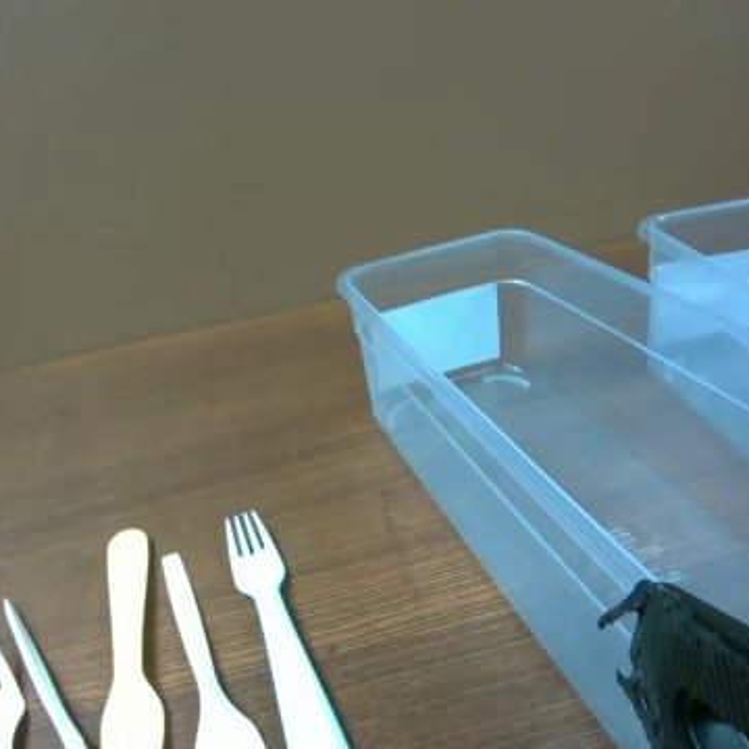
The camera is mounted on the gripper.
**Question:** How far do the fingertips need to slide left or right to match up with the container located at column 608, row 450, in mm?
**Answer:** right: 169 millimetres

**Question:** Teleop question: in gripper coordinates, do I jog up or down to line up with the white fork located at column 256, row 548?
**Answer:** down

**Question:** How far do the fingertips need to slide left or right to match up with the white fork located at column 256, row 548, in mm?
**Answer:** left: 31 millimetres

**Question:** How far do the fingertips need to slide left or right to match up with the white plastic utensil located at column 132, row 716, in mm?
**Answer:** left: 77 millimetres

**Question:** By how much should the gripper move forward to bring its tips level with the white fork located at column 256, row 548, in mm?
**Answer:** 214 millimetres

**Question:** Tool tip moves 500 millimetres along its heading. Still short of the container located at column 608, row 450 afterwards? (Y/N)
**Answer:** N

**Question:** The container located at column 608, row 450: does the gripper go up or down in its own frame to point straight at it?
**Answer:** down

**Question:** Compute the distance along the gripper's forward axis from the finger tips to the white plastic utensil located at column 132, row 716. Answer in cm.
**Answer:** 12.1 centimetres

